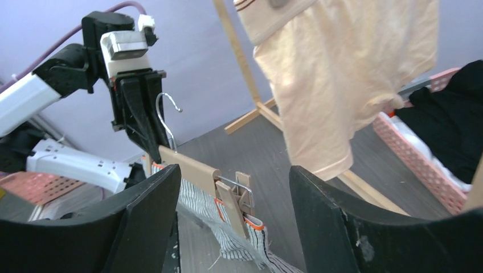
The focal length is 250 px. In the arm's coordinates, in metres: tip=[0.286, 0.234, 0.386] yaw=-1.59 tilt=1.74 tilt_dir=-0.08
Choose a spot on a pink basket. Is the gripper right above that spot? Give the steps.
Pink basket: pixel (450, 195)
Going straight down, the gripper lands at: (266, 232)
Offset right in the image ≈ 0.255 m
Offset up in the image ≈ 0.138 m
Image right, in the arm's axes = (cos(yaw), sin(yaw)) = (cos(-1.59), sin(-1.59)) = (-0.019, -1.000)
Image up, in the arm's axes = (-sin(yaw), cos(yaw)) = (1.000, -0.019)
Move = offset right × image right + offset up × image up = 0.255 × (-0.019, -1.000) + 0.138 × (1.000, -0.019) = (0.133, -0.258) m
New position = tip + move = (0.286, 0.234) + (0.133, -0.258) = (0.419, -0.024) m
Distance to move = √(0.133² + (-0.258)²) = 0.290 m
Lined up (within 0.02 m)? 0.290 ≥ 0.02, so no
